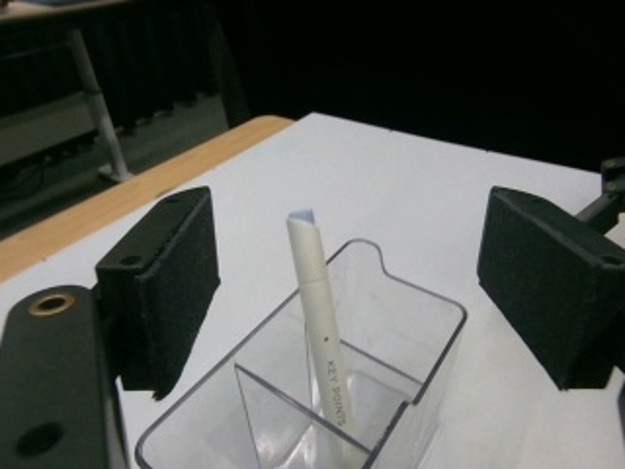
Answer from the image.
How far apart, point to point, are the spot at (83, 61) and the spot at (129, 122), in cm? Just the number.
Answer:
83
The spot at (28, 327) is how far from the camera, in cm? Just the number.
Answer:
7
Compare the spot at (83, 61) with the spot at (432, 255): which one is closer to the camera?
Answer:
spot at (432, 255)
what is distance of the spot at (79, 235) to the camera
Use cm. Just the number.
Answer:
43
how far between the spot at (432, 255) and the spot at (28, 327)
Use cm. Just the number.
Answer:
32
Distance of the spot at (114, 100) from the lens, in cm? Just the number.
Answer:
226
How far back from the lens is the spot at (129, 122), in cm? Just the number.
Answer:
238
